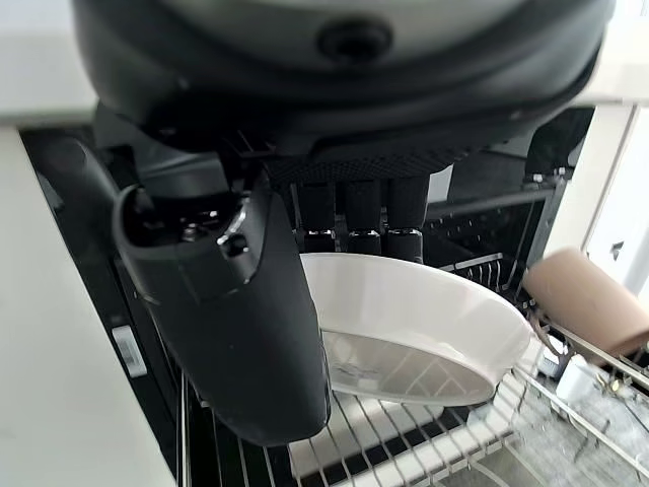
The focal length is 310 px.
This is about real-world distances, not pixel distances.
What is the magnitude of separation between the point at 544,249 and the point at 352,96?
20.70 inches

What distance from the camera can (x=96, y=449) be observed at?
11.58 inches

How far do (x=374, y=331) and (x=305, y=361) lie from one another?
0.126ft

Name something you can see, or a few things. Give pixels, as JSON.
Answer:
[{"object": "white bowl", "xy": [426, 305]}]

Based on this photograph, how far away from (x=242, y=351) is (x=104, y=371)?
0.281m

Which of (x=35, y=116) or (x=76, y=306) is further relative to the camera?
(x=76, y=306)

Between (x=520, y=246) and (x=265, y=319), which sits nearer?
(x=265, y=319)

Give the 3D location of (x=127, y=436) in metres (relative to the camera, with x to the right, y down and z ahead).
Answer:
(-0.193, 0.180, 0.302)

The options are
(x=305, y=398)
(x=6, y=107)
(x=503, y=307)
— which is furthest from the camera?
(x=6, y=107)

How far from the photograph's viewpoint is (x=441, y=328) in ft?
0.360

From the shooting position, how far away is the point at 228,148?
0.057 meters

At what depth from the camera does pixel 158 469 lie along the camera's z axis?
0.332m

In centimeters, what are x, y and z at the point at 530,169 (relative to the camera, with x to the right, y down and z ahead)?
(26.2, -10.6, 38.6)

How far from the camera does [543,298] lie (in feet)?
1.094

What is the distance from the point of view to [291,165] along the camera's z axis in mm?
82

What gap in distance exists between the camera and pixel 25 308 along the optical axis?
0.750 ft

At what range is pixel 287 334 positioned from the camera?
70mm

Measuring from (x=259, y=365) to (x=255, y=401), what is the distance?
0.013 m
